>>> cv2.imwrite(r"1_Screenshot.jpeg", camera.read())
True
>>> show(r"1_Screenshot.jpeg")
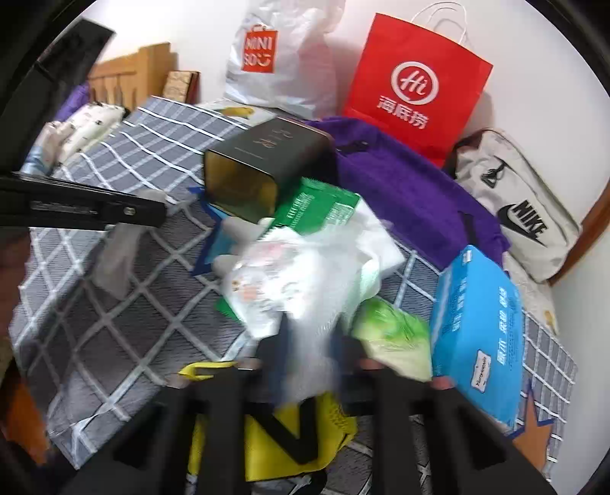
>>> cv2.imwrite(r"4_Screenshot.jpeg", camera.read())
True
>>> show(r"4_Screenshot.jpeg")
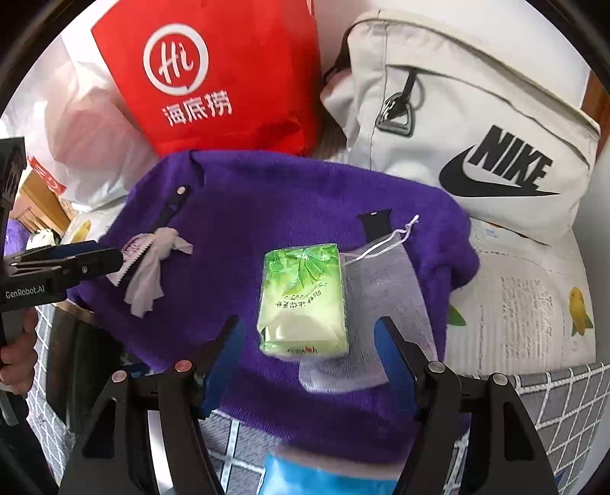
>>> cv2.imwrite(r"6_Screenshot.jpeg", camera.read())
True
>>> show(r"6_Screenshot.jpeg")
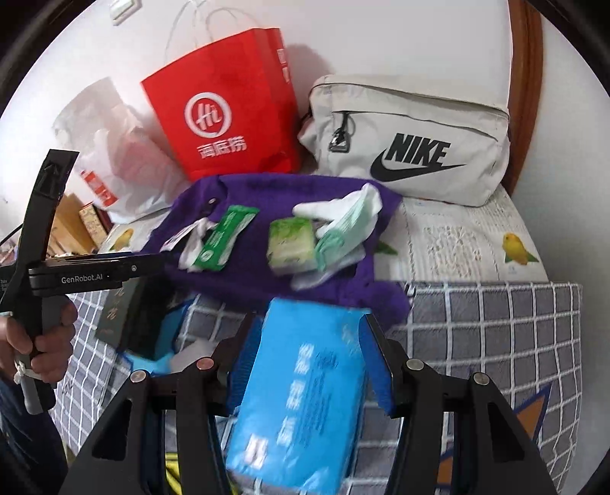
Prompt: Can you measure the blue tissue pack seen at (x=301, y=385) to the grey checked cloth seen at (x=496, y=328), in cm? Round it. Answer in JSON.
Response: {"result_cm": 21}

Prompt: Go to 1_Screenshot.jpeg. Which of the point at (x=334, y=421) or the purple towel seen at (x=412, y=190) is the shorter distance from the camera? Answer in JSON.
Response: {"result": "point at (x=334, y=421)"}

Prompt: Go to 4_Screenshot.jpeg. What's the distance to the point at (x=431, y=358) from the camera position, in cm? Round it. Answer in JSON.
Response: {"result_cm": 11}

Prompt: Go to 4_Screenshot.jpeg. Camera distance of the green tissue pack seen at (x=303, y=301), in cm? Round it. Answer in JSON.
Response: {"result_cm": 15}

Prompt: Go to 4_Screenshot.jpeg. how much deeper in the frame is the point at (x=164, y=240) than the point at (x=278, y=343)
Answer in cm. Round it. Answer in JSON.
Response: {"result_cm": 6}

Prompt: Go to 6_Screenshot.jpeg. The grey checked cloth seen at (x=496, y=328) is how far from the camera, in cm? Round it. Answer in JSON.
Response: {"result_cm": 19}

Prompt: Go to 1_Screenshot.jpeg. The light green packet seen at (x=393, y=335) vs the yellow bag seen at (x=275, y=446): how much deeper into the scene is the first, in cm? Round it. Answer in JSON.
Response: {"result_cm": 4}

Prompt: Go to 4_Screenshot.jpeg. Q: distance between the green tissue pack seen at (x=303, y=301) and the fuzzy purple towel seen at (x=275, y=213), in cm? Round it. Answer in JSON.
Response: {"result_cm": 10}

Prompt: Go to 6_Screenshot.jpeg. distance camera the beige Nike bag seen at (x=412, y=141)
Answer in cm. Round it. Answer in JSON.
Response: {"result_cm": 27}

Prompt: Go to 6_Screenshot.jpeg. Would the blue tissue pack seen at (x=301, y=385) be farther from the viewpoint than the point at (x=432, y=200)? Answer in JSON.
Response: {"result": false}

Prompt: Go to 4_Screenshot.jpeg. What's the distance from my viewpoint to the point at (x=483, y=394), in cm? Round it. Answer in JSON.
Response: {"result_cm": 6}

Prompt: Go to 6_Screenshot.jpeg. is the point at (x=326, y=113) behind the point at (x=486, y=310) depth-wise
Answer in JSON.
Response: {"result": true}

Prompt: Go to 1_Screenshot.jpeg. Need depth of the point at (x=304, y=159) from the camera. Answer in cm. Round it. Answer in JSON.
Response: {"result_cm": 19}

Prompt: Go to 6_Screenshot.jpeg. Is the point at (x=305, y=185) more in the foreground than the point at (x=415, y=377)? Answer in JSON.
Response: {"result": false}

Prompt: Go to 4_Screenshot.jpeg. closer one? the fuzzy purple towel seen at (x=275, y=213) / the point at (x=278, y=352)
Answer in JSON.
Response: {"result": "point at (x=278, y=352)"}

